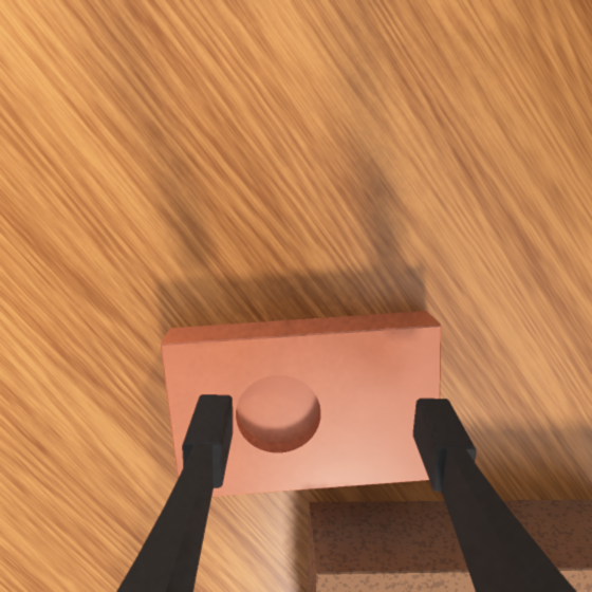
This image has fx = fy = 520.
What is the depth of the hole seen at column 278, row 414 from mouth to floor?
~6 mm
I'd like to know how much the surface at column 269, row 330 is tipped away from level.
~90°
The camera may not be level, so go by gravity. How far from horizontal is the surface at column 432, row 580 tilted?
~0°
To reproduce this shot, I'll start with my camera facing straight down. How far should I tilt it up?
~15°
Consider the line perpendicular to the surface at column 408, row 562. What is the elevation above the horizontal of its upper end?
~0°
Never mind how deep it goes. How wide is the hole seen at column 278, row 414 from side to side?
~29 mm
